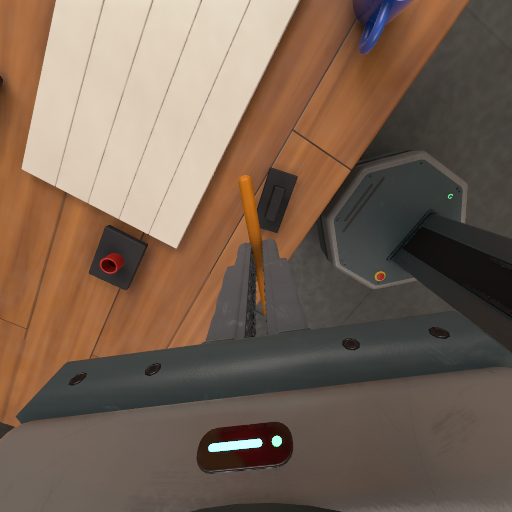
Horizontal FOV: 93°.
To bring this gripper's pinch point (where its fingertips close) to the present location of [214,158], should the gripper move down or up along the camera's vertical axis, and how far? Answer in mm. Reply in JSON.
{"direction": "up", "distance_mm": 141}

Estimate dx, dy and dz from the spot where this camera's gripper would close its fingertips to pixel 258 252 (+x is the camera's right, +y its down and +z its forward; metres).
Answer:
(-0.001, -0.001, -0.009)

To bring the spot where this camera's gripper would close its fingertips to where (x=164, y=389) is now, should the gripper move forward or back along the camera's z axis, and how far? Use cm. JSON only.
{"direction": "back", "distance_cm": 14.3}

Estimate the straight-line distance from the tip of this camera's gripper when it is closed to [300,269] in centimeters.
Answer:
116.7

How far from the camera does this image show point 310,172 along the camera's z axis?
1.216 feet

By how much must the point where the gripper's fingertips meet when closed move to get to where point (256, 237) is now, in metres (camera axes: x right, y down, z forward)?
(-0.002, -0.013, -0.014)

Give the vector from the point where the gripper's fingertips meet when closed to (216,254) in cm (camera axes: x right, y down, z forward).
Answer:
(-7.2, -0.1, 21.5)

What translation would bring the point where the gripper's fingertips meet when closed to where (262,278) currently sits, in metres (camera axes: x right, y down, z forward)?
(0.003, 0.021, 0.000)

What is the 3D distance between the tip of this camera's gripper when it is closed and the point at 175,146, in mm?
240

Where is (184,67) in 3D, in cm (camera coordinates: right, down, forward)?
(-9.2, -24.3, 31.2)

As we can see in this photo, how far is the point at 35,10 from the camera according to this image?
29.9 centimetres

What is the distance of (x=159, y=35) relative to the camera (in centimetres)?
29.9

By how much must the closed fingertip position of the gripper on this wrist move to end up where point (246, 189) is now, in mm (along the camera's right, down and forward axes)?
(-10, -48, -29)

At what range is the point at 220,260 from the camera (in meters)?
0.427

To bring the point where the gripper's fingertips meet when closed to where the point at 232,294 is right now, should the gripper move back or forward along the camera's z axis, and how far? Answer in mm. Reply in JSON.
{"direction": "back", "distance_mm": 82}

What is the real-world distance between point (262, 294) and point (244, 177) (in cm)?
10.0

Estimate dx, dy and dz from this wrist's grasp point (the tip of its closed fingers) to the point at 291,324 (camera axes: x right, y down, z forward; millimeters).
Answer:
(12, 29, -112)

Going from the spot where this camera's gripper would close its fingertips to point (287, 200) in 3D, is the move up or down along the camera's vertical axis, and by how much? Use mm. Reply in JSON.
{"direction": "up", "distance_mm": 86}
